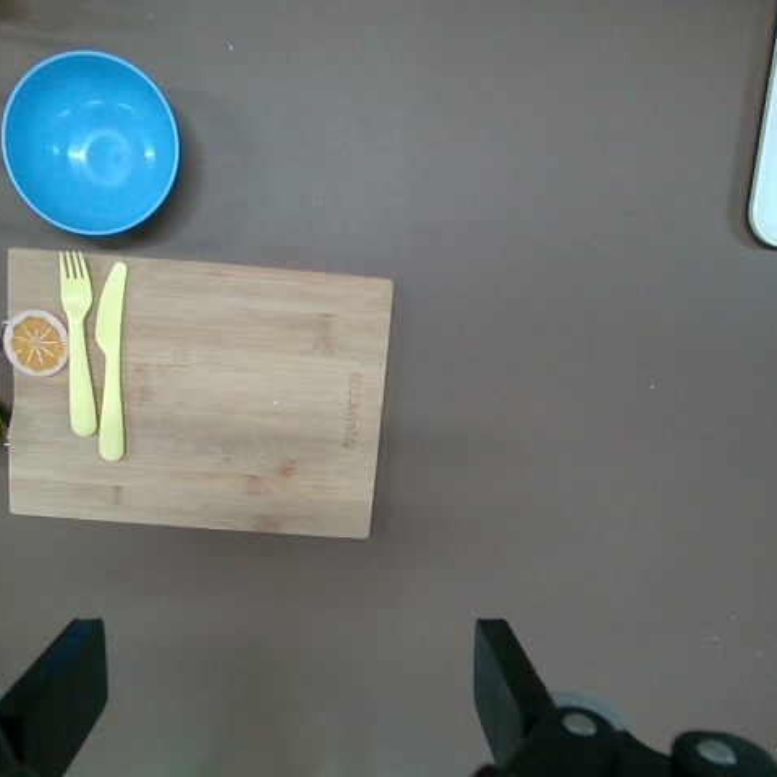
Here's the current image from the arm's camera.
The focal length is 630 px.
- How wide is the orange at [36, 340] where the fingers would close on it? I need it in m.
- I'd say 0.05 meters.
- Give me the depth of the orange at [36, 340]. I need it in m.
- Looks like 0.54 meters.
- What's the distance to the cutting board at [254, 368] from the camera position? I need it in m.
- The cutting board at [254, 368] sits about 0.55 meters away.
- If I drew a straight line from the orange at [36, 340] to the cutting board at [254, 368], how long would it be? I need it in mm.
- Looks like 189 millimeters.
